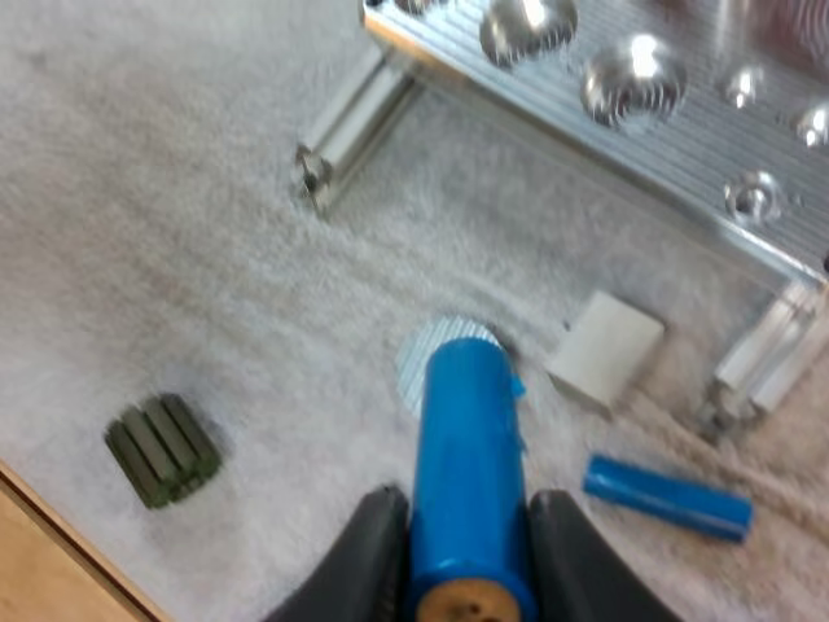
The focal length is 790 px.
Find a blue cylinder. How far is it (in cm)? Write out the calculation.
Location: (464, 480)
Endpoints: (416, 477), (522, 480)
Size in pixels = √((522 − 416)² + (480 − 477)²) = 106 px
Physical size ≈ 1.5 cm
Depth = focal length × physical size ÷ size in pixels = 790 × 1.5 ÷ 106 = 11.2 cm
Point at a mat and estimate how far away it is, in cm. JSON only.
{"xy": [259, 285], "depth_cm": 40.8}
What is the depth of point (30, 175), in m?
0.471
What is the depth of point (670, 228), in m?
0.352
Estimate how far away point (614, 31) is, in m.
0.319
